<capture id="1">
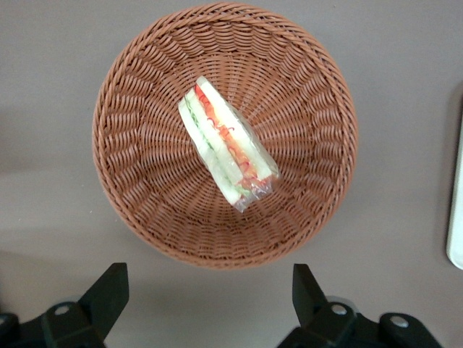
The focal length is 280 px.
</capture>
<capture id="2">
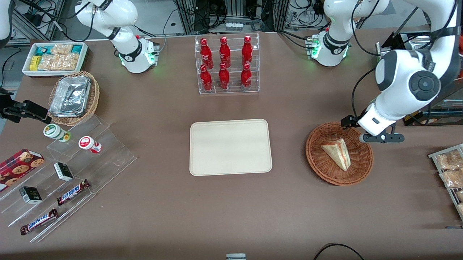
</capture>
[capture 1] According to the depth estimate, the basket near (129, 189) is 34.1 centimeters from the camera.
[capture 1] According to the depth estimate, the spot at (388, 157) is 36.4 centimeters from the camera.
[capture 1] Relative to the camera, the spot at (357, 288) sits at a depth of 41.2 centimeters.
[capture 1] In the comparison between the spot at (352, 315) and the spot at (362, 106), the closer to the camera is the spot at (352, 315).
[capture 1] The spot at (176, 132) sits 34.1 centimeters from the camera.
